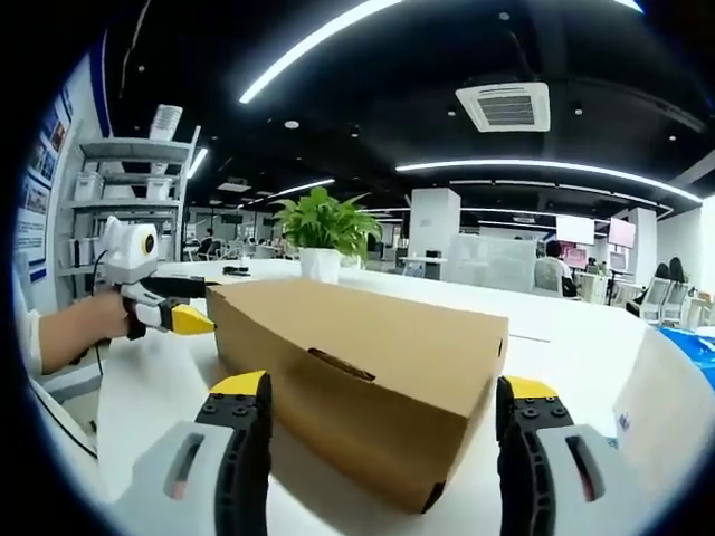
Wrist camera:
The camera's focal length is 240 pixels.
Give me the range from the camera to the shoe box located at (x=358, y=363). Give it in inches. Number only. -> 3.9
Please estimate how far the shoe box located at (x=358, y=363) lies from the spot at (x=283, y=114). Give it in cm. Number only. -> 349.0
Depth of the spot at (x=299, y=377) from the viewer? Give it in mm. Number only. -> 119
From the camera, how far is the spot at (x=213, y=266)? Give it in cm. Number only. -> 107.2
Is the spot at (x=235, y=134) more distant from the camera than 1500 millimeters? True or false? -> True
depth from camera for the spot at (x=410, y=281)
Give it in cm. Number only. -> 102.9
